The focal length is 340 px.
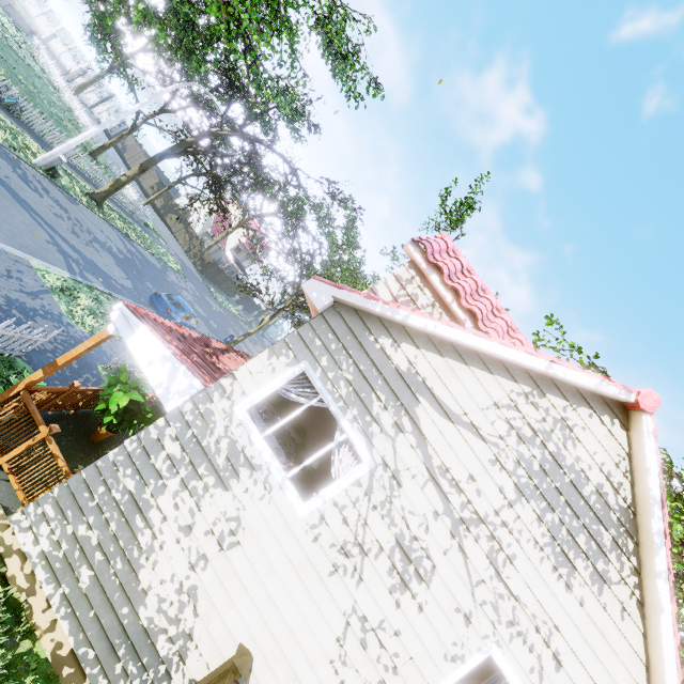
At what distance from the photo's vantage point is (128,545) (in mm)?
5176

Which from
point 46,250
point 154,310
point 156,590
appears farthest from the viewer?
point 154,310

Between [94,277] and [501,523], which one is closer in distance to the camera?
[501,523]

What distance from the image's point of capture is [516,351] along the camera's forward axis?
17.6 ft

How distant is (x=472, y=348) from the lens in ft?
18.4

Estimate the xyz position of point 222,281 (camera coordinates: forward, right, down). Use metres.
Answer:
(45.28, -15.78, -7.99)

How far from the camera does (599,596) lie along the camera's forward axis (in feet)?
16.7

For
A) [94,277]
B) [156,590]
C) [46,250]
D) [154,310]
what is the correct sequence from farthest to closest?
1. [154,310]
2. [94,277]
3. [46,250]
4. [156,590]

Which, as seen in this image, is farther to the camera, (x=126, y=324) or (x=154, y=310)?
(x=154, y=310)

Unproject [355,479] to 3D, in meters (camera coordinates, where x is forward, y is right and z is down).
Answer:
(5.33, 0.21, 2.14)

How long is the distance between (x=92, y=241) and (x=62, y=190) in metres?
3.31

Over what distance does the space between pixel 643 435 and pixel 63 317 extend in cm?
1434

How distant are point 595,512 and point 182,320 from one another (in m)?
18.8

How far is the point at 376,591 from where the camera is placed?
5105 millimetres

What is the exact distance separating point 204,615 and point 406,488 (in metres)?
3.51

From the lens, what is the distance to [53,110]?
23750mm

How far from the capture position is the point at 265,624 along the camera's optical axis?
5.04m

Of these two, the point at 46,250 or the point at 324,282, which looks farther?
the point at 46,250

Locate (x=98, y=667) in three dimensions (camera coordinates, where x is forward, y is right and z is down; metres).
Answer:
(4.94, -3.51, 4.70)

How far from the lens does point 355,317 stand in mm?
5711

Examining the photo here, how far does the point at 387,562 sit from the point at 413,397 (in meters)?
2.52

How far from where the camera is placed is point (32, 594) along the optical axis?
5090 millimetres

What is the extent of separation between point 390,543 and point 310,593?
4.59 feet
